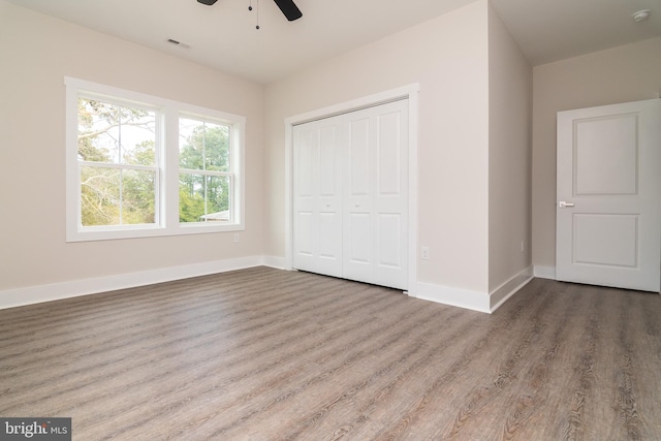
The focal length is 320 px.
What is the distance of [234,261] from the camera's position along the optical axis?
4801 millimetres

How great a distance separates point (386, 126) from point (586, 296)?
2.77 meters

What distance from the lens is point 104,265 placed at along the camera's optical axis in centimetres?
358

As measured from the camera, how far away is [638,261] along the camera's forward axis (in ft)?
11.6

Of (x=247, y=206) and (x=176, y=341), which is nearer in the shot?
(x=176, y=341)

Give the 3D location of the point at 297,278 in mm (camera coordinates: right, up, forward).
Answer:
(-429, -763, 4219)

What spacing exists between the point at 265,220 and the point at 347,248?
1678mm

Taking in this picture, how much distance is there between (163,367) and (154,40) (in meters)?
3.60

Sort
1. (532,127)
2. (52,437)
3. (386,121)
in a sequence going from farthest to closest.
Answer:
1. (532,127)
2. (386,121)
3. (52,437)

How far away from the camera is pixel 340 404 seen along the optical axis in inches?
59.3

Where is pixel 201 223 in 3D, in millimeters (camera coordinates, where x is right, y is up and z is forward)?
(-1811, -44, 4504)

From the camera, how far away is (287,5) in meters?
2.70

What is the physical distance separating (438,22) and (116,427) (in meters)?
3.89

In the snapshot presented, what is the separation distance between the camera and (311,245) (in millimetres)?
4523

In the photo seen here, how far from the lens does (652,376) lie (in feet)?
5.74

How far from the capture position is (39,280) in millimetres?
3170

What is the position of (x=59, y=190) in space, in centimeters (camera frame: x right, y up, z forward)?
(-278, 31, 329)

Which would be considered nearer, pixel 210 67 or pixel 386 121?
pixel 386 121

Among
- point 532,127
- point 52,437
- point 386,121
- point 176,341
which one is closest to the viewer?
point 52,437

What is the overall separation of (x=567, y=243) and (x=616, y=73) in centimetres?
205

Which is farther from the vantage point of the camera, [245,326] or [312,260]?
[312,260]

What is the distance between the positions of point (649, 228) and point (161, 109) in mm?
5845

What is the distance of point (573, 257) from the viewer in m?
3.95
